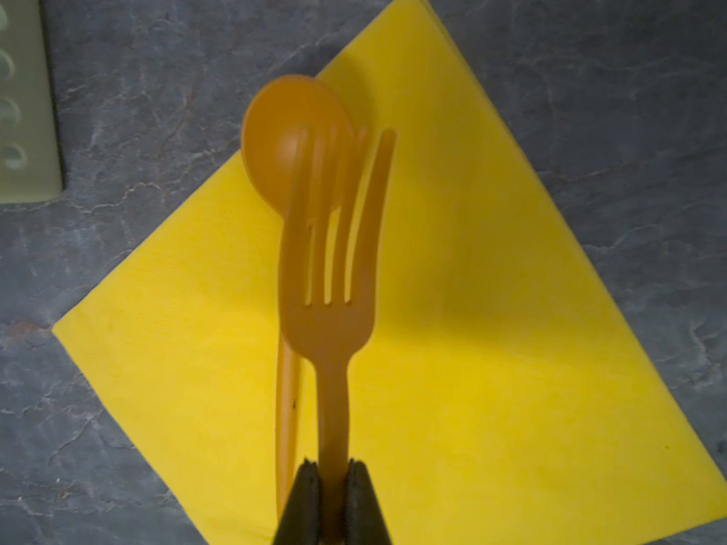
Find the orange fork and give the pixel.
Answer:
(329, 313)

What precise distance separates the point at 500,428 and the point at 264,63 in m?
0.155

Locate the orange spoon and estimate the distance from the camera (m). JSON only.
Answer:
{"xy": [290, 136], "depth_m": 0.119}

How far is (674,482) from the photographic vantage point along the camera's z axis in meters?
0.140

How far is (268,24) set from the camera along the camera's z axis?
0.127 m

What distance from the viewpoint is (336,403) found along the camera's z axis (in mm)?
83

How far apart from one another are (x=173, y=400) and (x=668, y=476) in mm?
198

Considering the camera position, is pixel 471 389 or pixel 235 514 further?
pixel 235 514

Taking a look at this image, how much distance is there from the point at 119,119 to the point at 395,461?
0.174 metres

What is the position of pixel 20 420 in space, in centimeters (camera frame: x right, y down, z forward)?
(-18.4, 7.4, 17.5)

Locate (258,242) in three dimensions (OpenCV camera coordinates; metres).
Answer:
(-0.042, -0.011, 0.140)

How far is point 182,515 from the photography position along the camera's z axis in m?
0.172

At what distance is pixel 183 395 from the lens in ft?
0.515

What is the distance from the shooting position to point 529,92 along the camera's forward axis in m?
0.123

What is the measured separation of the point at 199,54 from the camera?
0.131m

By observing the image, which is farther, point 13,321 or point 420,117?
point 13,321

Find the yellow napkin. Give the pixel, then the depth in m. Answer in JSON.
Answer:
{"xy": [504, 359], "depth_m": 0.138}

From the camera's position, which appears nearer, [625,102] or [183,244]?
[625,102]

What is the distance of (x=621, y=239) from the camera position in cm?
12.8

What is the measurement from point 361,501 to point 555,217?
103 mm
